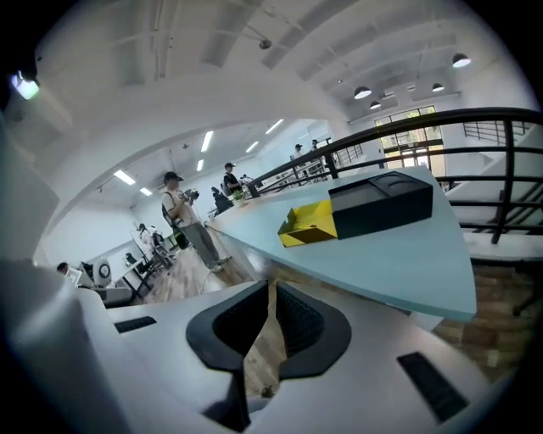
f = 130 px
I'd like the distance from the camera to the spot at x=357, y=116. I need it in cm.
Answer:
Around 391.9 cm.
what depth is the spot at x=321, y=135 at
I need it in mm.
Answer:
I'd say 4310 mm.
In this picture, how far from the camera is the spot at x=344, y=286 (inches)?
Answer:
7.7 in from the camera.
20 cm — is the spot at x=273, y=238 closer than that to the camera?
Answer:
No.
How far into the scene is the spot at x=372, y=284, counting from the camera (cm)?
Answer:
Its depth is about 16.3 cm.
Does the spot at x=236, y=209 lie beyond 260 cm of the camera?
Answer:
No.
